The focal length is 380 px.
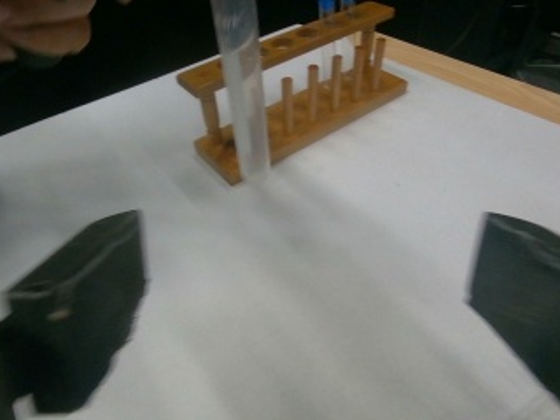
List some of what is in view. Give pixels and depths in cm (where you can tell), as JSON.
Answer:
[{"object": "wooden rack", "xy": [287, 105], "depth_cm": 34.4}, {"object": "tube", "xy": [244, 90]}]

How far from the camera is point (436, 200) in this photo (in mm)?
318

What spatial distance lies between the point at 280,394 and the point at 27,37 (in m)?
0.231

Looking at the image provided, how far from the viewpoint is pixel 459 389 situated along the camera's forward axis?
0.215 metres

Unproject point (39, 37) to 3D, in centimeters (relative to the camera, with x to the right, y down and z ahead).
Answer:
(-12.0, -8.6, 18.4)

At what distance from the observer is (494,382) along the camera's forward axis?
0.217 meters

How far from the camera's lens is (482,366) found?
0.223 m

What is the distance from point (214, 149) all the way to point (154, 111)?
13.5cm

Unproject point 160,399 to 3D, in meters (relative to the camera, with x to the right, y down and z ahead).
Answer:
(-0.070, 0.111, 0.219)

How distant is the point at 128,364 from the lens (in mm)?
234

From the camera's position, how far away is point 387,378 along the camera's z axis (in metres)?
0.222

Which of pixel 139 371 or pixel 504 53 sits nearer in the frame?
pixel 139 371

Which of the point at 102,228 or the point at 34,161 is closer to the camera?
the point at 102,228

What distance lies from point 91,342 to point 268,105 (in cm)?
39.4

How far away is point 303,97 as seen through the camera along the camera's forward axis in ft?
1.331

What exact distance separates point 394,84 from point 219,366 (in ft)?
1.128

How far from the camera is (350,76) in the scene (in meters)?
0.423
